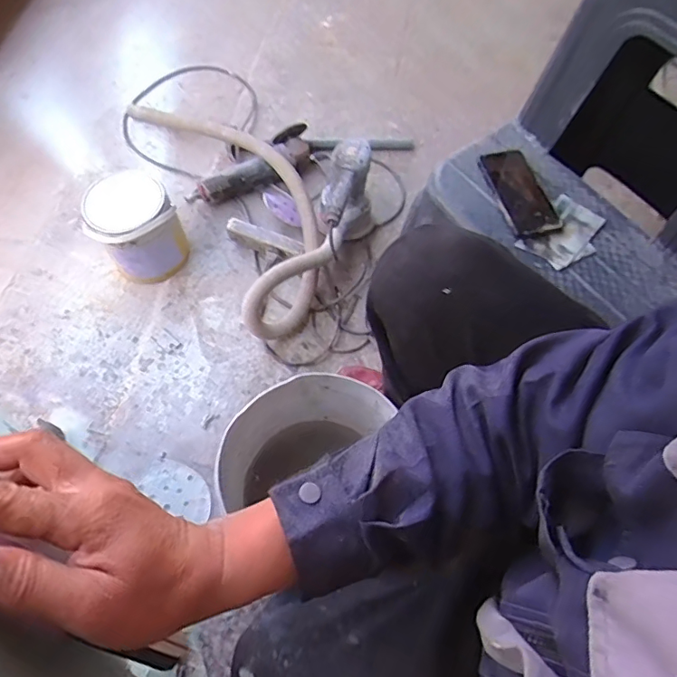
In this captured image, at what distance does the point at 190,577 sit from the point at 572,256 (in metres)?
0.64

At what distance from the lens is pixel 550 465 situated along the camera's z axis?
291 mm

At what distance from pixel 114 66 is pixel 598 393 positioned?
1580mm

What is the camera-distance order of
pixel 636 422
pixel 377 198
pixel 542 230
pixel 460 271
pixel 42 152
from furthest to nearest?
pixel 42 152 > pixel 377 198 > pixel 542 230 > pixel 460 271 > pixel 636 422

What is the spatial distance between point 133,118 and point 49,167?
0.24m

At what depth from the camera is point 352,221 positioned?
1.07 metres

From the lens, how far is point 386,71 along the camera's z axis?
4.532 feet

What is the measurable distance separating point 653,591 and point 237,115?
1383 mm

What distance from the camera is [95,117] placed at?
134.0 centimetres

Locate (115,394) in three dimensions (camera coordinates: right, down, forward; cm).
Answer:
(-42.0, 10.5, 96.2)

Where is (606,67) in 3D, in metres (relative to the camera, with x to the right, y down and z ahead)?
(0.384, -0.388, 0.731)

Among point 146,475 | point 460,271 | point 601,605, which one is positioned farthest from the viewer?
point 146,475

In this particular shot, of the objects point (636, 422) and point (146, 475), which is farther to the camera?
point (146, 475)

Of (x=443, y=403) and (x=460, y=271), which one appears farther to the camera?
(x=460, y=271)

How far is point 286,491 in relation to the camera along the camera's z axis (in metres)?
0.33

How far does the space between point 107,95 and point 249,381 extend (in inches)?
37.15

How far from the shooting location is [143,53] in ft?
4.84

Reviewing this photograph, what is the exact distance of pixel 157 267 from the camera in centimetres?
105.0

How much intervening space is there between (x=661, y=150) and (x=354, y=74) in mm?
766

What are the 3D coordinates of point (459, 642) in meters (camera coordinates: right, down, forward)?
(0.115, 0.290, 0.487)

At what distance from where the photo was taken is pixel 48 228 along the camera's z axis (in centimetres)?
114.8

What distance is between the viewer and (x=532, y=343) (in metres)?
0.37
